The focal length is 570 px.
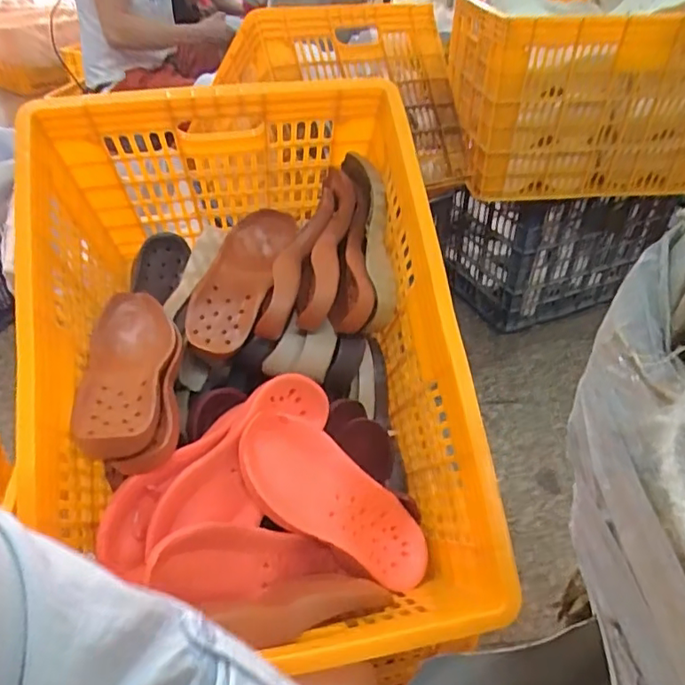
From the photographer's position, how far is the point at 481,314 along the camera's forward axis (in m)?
1.741

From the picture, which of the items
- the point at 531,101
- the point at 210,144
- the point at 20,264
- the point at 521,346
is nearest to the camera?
the point at 20,264

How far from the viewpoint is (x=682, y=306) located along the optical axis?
22.1 centimetres

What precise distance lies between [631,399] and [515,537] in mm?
1095

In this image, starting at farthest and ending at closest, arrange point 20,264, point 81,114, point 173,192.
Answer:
point 173,192, point 81,114, point 20,264

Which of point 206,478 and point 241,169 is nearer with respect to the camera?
point 206,478

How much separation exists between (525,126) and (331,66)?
1.455ft

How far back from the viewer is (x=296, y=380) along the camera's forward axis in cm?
74.7

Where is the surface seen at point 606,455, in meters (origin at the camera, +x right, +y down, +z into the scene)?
(0.102, 0.044, 0.218)

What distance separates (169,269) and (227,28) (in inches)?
42.52

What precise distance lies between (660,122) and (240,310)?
1.027m

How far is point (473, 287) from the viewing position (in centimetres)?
175.2

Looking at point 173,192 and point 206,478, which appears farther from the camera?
point 173,192

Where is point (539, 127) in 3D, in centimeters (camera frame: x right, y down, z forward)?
(42.9, -46.8, 123.1)

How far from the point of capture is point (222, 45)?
5.651 ft

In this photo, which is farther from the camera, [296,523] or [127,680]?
[296,523]

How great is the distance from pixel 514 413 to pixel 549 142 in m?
0.651

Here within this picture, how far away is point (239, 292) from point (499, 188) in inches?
30.15

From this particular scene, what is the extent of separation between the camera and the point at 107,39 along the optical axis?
172.4 cm

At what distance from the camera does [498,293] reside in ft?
5.453

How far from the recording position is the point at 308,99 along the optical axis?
71.4 cm

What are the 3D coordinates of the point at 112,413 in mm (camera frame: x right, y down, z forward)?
(-271, 83, 666)

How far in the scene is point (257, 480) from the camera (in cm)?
67.8
